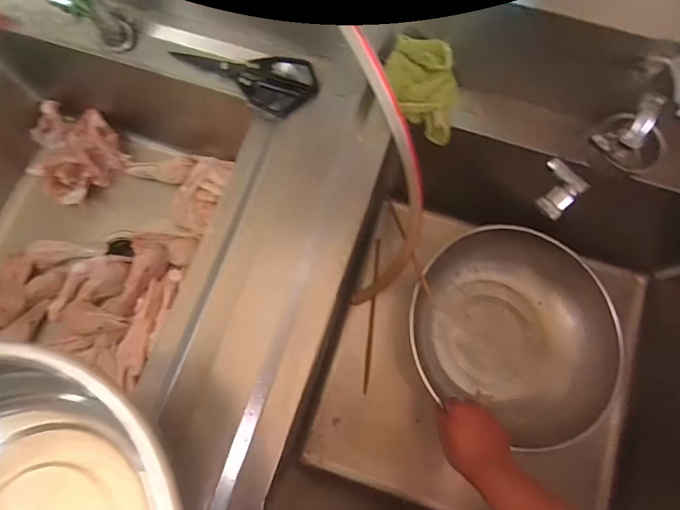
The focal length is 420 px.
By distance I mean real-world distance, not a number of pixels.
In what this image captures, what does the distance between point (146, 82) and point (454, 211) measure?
0.628 metres

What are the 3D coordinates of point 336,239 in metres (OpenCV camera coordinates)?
(-0.004, -0.018, 0.504)

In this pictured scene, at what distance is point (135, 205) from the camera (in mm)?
956

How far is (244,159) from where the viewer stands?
0.565 m

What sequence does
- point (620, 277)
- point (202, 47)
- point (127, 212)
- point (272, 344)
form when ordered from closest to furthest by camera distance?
point (272, 344) → point (202, 47) → point (620, 277) → point (127, 212)

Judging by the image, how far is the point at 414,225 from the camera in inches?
24.81

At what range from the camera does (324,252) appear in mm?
499

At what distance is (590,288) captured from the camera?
687 millimetres

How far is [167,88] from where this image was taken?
31.25 inches

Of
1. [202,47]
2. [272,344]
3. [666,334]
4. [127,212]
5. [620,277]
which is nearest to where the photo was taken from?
[272,344]

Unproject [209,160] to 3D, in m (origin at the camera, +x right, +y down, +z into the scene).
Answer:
(-0.243, -0.176, 0.788)

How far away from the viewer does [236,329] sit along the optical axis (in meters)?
0.471

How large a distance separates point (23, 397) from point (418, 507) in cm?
57.3

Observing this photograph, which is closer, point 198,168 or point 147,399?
point 147,399

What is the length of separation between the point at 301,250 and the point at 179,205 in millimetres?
357

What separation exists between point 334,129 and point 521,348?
0.504 metres

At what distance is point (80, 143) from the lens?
31.56 inches

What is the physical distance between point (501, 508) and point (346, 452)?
0.347 metres

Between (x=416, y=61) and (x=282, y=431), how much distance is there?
452mm

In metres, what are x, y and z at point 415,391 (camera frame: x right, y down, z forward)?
(0.131, 0.238, 0.739)

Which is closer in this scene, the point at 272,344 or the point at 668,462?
the point at 272,344

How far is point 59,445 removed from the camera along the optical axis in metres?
0.434

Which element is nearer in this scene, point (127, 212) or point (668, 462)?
point (668, 462)
